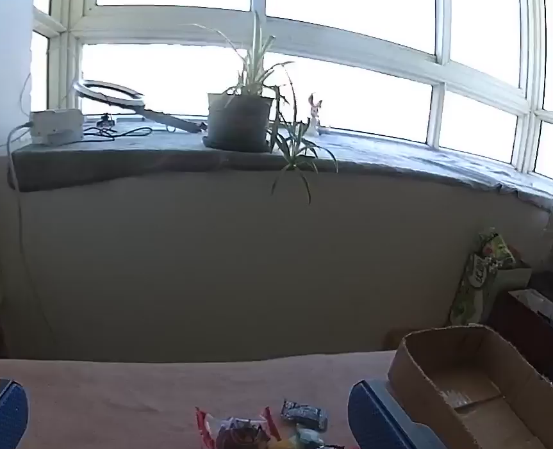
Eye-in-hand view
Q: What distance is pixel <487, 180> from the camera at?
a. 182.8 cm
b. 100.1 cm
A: b.
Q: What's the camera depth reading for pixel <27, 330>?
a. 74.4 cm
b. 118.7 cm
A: a.
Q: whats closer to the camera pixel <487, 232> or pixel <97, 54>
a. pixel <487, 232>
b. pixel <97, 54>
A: a.
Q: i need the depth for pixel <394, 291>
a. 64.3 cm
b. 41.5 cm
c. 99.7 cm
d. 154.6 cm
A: c.
